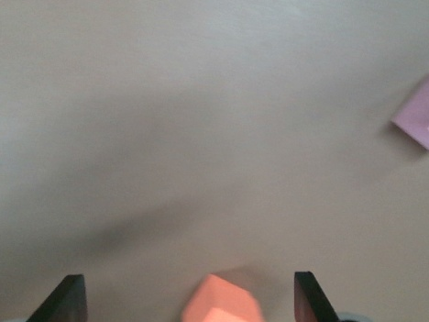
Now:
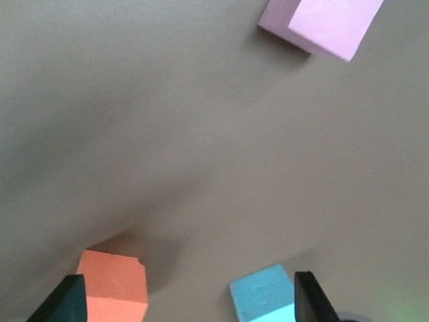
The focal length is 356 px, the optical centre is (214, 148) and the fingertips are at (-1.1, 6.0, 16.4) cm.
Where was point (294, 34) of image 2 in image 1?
out of view
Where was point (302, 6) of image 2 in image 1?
out of view
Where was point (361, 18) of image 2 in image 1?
out of view
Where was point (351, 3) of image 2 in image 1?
out of view
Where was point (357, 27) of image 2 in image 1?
out of view
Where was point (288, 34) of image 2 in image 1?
[423, 133]
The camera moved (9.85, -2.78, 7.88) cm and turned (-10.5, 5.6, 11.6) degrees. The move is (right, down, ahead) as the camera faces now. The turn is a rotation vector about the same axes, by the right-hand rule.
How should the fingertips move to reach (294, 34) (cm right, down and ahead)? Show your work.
In image 1: out of view, so can't triangulate
Depth by eye ≈ 25.5 cm
Right of the camera = (x - centre x) * depth / focal length = (294 - 214) * 25.5 / 356 = 5.7 cm
Down from the camera = (y - centre y) * depth / focal length = (34 - 148) * 25.5 / 356 = -8.2 cm
Offset = (right, down, depth) - fingertips = (5.7, -8.2, 25.5) - (-1.1, 6.0, 16.4) = (6.8, -14.2, 9.1) cm
Between the fingers? no
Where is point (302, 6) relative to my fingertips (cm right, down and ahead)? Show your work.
In image 1: out of view, so can't triangulate
Depth by eye ≈ 24.2 cm
Right of the camera = (x - centre x) * depth / focal length = (302 - 214) * 24.2 / 356 = 6.0 cm
Down from the camera = (y - centre y) * depth / focal length = (6 - 148) * 24.2 / 356 = -9.7 cm
Offset = (right, down, depth) - fingertips = (6.0, -9.7, 24.2) - (-1.1, 6.0, 16.4) = (7.1, -15.7, 7.8) cm
Between the fingers? no
